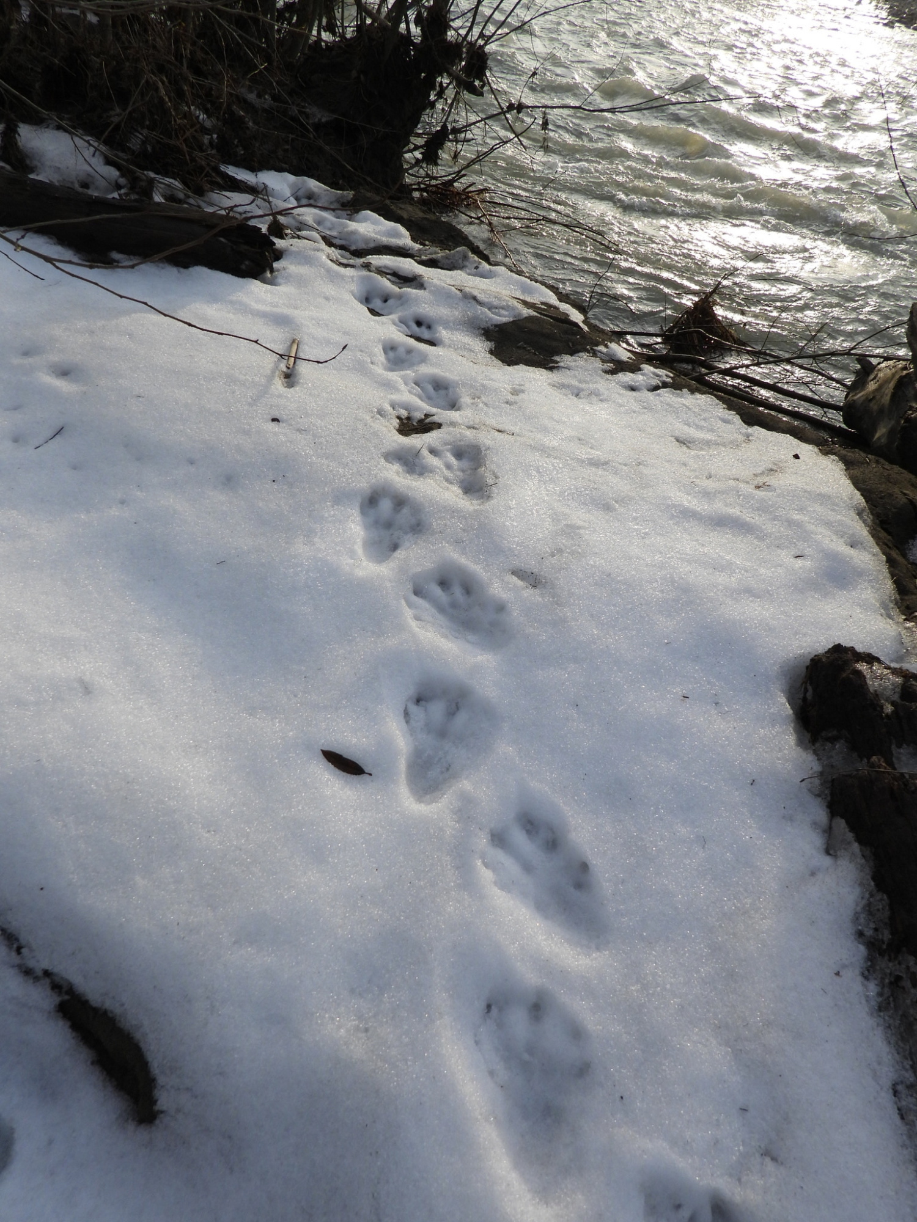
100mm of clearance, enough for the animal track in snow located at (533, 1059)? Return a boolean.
true
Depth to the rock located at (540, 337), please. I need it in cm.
137.8
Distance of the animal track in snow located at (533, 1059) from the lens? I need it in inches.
25.3
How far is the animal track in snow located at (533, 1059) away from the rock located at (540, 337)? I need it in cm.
103.8
